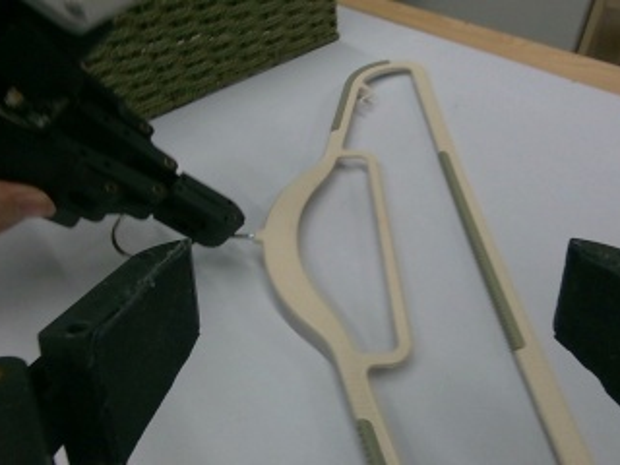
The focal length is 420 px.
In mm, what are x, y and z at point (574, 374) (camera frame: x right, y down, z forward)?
(115, 62, 174)

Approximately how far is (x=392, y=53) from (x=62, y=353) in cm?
40.8

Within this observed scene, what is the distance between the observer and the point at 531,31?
1278 mm

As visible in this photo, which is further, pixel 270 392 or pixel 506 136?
pixel 506 136

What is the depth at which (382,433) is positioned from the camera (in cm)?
16.8

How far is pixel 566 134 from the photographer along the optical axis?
0.287 meters

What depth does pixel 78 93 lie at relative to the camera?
0.651 feet

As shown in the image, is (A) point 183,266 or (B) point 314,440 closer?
(A) point 183,266

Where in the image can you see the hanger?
(291, 281)

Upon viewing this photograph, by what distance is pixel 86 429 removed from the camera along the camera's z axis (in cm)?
6.3

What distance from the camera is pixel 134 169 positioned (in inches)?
8.21

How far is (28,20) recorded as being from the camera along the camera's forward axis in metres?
0.157

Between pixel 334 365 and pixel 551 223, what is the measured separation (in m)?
0.150

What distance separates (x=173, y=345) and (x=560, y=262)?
208 mm

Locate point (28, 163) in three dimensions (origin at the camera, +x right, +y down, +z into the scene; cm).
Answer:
(-11.3, -2.8, 17.6)

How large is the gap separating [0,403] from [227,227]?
17.0cm

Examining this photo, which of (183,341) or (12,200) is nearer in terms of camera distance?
(183,341)

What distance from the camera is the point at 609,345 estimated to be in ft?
0.253
